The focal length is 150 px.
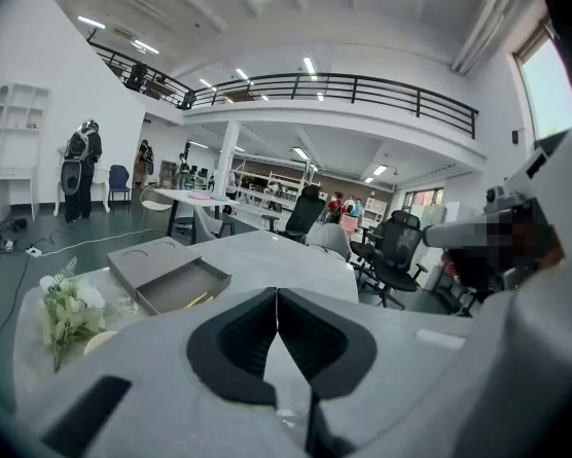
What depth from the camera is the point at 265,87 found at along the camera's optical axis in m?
3.043

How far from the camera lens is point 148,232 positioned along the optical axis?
189.3 centimetres

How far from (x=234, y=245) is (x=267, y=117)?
10.566ft

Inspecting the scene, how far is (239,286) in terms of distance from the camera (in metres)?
0.474

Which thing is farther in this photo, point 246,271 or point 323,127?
point 323,127

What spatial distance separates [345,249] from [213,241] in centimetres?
124.9

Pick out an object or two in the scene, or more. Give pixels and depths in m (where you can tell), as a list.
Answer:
- box [156,275]: 0.324 m
- screwdriver [197,300]

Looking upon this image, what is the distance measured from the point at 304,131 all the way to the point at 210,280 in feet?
13.540

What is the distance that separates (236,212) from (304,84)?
3.832 metres

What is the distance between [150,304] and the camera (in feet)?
0.933

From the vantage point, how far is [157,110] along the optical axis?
2.836 metres

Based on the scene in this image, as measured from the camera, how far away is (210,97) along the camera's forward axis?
344.0 cm

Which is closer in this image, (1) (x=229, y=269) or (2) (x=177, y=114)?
(1) (x=229, y=269)

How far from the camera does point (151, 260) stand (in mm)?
359

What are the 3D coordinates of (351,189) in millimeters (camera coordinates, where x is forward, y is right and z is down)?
(5866, 2640, -1529)

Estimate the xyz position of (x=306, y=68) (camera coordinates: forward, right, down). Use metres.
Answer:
(3.925, 0.853, -5.819)

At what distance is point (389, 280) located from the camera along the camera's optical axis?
1.479 metres

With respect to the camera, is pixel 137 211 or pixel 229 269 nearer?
pixel 229 269
